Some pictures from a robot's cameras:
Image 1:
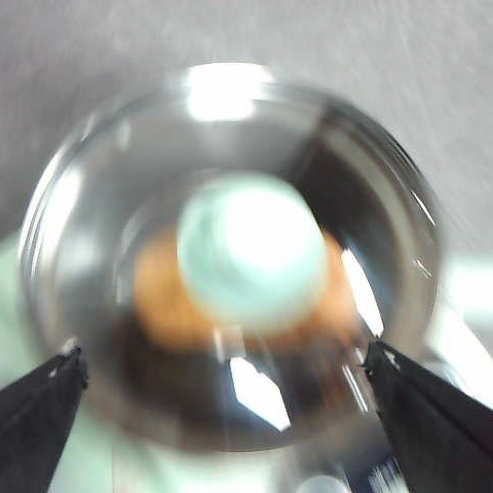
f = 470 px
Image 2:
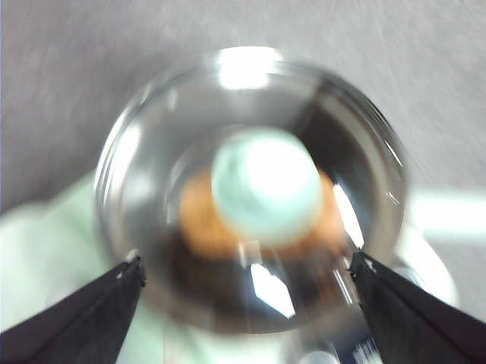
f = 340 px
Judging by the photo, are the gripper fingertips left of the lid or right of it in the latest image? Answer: left
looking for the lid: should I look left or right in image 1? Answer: right
